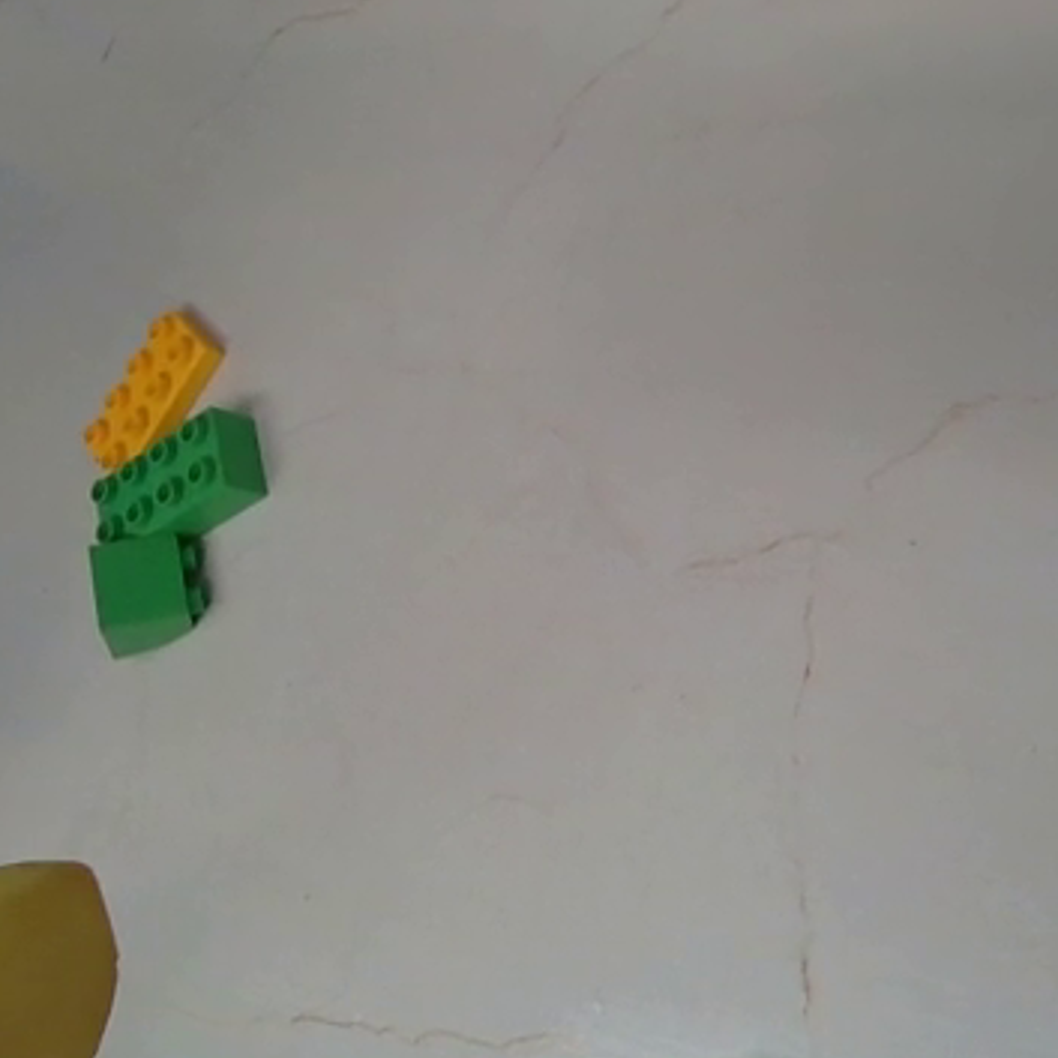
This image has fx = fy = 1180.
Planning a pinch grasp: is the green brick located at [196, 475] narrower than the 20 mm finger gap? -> no
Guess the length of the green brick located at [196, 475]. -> That's around 66 mm.
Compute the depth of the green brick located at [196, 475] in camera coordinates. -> I'd say 401 mm.
